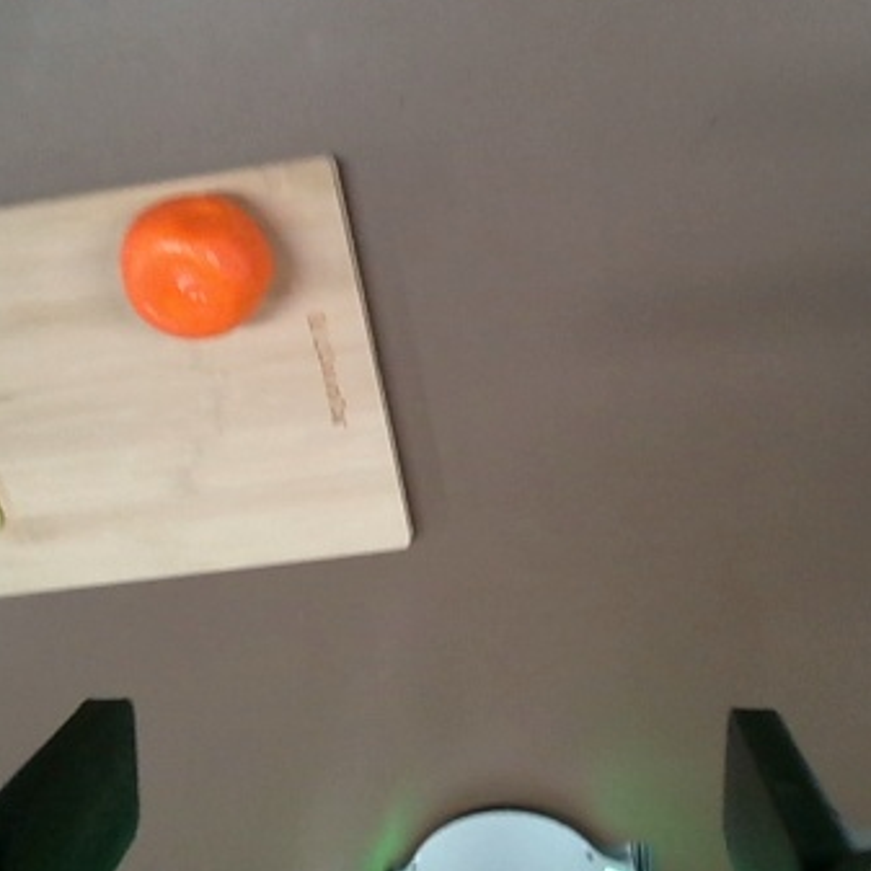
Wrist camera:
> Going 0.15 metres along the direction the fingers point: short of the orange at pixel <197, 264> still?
yep
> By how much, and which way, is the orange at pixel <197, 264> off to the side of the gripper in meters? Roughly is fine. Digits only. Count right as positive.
-0.14
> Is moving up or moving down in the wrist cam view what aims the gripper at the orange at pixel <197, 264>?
up
